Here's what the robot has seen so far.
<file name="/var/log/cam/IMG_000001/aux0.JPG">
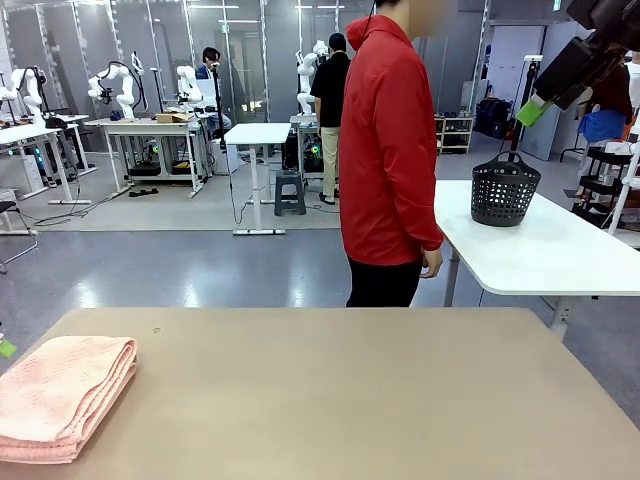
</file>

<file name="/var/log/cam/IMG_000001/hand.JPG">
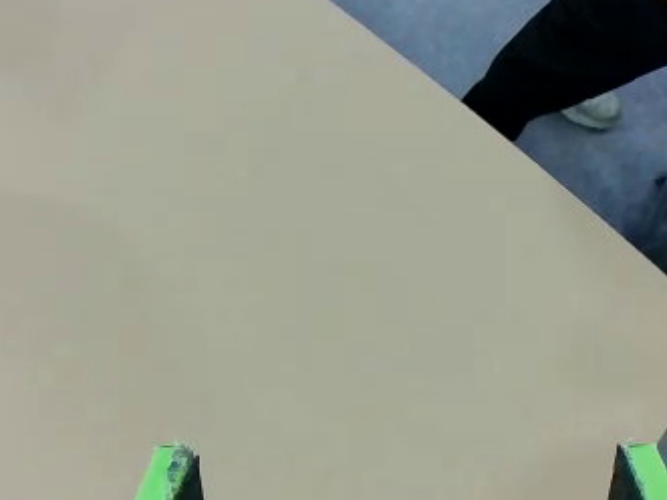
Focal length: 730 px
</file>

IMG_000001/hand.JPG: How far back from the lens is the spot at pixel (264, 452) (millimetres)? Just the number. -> 635
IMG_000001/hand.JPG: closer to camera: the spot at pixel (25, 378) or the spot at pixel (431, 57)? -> spot at pixel (25, 378)
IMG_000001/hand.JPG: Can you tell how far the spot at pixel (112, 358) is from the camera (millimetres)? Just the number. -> 646
